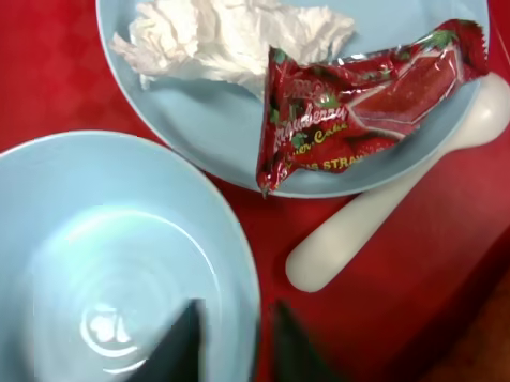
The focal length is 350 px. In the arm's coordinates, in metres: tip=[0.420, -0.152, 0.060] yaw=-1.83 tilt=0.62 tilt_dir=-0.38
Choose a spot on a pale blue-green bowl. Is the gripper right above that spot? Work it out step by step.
Pale blue-green bowl: pixel (58, 266)
Where the gripper would land: (225, 289)
Gap right in the picture ≈ -0.070 m
Gap up in the picture ≈ 0.010 m
Picture right, in the arm's axes = (cos(yaw), sin(yaw)) = (cos(-1.83), sin(-1.83)) = (-0.256, -0.967)
Picture up, in the arm's axes = (-sin(yaw), cos(yaw)) = (0.967, -0.256)
Move = gap right * picture right + gap up * picture up = -0.070 * (-0.256, -0.967) + 0.010 * (0.967, -0.256) = (0.028, 0.065) m
New position = tip + move = (0.420, -0.152) + (0.028, 0.065) = (0.448, -0.087) m
Length of the move = sqrt(0.028^2 + 0.065^2) = 0.071 m
Lined up (within 0.02 m)? 0.071 >= 0.02, so no
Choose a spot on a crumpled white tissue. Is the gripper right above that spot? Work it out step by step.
Crumpled white tissue: pixel (218, 39)
Where the gripper would land: (225, 289)
Gap right in the picture ≈ -0.006 m
Gap up in the picture ≈ 0.112 m
Picture right, in the arm's axes = (cos(yaw), sin(yaw)) = (cos(-1.83), sin(-1.83)) = (-0.256, -0.967)
Picture up, in the arm's axes = (-sin(yaw), cos(yaw)) = (0.967, -0.256)
Move = gap right * picture right + gap up * picture up = -0.006 * (-0.256, -0.967) + 0.112 * (0.967, -0.256) = (0.110, -0.023) m
New position = tip + move = (0.420, -0.152) + (0.110, -0.023) = (0.530, -0.175) m
Length of the move = sqrt(0.110^2 + (-0.023)^2) = 0.112 m
Lined up (within 0.02 m)? 0.112 >= 0.02, so no
